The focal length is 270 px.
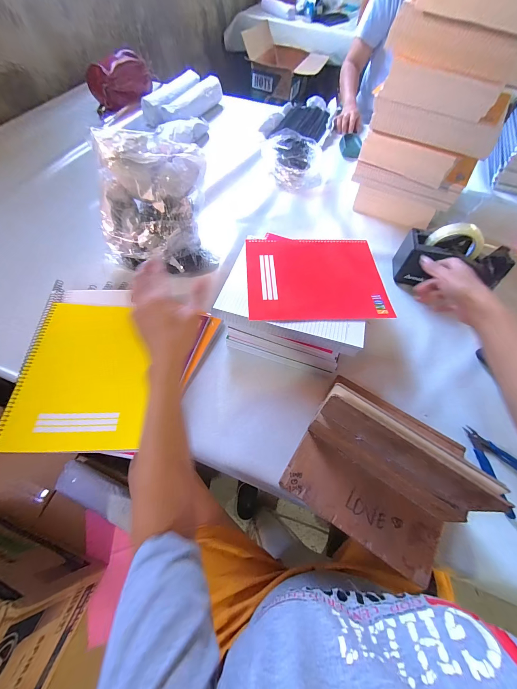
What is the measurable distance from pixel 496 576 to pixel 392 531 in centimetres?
14.0

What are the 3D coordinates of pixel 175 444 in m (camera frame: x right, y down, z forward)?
(-0.095, 0.116, 0.309)

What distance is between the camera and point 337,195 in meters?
0.753

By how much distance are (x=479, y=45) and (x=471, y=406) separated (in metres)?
0.597

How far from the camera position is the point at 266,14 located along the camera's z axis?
165.5cm

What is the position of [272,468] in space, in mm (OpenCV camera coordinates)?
(20, 184, 399)

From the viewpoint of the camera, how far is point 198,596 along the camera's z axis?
0.790 ft

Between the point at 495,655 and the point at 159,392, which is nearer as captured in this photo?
the point at 495,655

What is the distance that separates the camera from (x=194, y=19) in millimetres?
1477

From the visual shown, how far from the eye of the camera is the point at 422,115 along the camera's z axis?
0.544 metres

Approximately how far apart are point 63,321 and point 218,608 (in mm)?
505

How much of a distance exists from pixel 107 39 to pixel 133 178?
129.4cm

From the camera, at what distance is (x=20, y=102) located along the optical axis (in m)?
0.963

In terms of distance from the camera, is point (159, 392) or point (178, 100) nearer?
point (159, 392)

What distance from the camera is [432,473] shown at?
0.313 metres

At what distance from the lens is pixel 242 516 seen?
1.021 meters

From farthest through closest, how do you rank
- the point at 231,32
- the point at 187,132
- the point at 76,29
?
1. the point at 231,32
2. the point at 76,29
3. the point at 187,132

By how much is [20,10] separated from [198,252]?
3.728 ft

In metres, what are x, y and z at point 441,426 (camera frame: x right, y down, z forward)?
(0.300, 0.135, 0.442)

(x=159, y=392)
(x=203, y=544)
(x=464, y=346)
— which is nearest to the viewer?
(x=159, y=392)

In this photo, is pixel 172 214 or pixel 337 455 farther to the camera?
pixel 172 214

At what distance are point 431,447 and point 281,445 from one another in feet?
0.665

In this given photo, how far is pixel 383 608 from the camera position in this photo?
0.246 m
